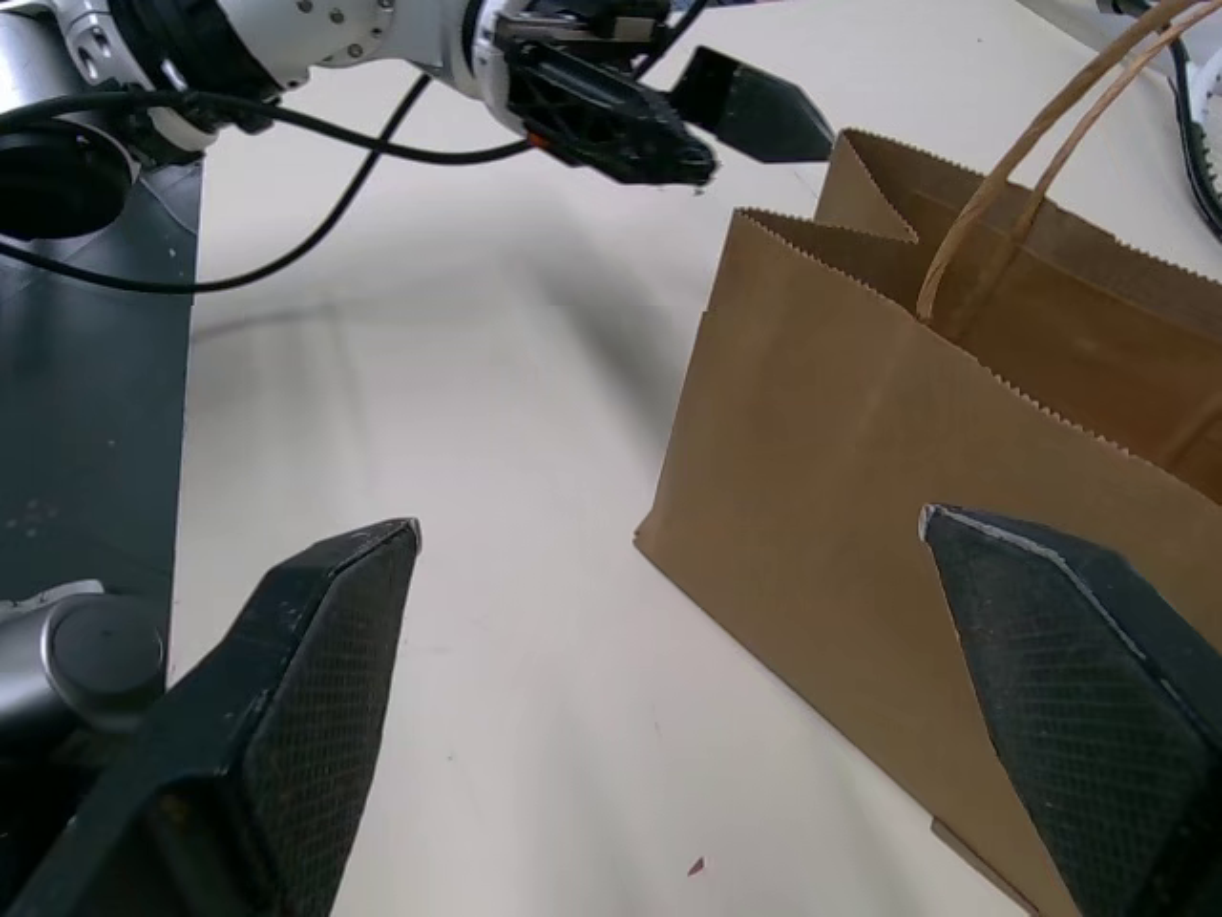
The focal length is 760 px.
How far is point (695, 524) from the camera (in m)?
0.267
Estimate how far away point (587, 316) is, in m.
0.382
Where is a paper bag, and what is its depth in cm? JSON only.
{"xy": [837, 415], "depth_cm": 19.7}
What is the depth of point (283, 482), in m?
0.314
